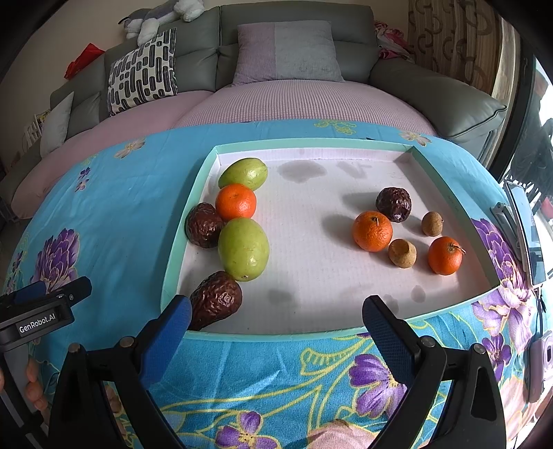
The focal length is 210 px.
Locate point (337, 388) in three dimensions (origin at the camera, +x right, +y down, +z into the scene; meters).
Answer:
(0.041, 0.101, 0.111)

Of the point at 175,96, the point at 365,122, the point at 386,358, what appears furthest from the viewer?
the point at 175,96

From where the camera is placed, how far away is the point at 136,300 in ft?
0.514

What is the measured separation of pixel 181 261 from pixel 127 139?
52.6 centimetres

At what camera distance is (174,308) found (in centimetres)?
8.8

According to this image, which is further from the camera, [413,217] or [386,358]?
[413,217]

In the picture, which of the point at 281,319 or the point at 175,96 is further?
the point at 175,96

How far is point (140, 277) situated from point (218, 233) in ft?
0.303

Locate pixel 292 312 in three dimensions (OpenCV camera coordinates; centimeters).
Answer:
(1.2, 5.5, 14.9)

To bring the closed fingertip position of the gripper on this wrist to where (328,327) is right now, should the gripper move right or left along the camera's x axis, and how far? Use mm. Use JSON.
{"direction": "right", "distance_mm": 37}

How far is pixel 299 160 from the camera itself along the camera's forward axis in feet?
0.878

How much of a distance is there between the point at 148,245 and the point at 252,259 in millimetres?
129

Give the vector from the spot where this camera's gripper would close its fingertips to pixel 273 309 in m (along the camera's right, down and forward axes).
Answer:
(-0.002, 0.017, 0.022)

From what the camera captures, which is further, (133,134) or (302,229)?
(133,134)

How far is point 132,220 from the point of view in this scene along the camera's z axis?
0.724 feet

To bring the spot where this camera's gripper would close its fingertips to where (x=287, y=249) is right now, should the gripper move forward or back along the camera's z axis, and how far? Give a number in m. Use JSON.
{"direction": "forward", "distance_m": 0.053}

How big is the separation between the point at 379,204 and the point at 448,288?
10.8 centimetres

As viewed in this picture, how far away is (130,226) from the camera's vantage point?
215 mm

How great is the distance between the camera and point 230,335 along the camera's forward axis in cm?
11.8

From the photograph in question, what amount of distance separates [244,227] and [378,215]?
11.0 cm

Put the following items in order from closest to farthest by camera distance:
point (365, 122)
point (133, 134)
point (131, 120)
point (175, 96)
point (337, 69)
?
point (365, 122) < point (133, 134) < point (131, 120) < point (337, 69) < point (175, 96)

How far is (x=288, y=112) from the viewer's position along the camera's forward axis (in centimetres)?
40.8

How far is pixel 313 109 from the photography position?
16.14 inches

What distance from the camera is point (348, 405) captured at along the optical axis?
0.102 m

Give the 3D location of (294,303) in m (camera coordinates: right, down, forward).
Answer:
(0.014, 0.049, 0.153)

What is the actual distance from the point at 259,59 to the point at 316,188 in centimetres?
68.0

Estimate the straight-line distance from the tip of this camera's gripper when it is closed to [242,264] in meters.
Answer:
0.033
